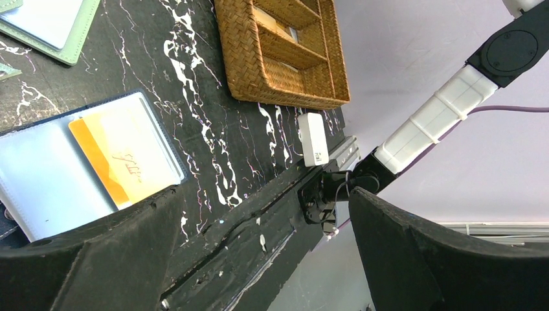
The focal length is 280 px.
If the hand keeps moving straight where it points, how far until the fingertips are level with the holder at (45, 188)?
0.8 inches.
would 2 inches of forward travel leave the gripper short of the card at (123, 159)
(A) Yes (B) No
A
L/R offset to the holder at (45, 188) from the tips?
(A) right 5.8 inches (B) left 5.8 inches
B
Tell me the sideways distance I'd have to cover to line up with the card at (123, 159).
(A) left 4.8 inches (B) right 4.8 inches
A
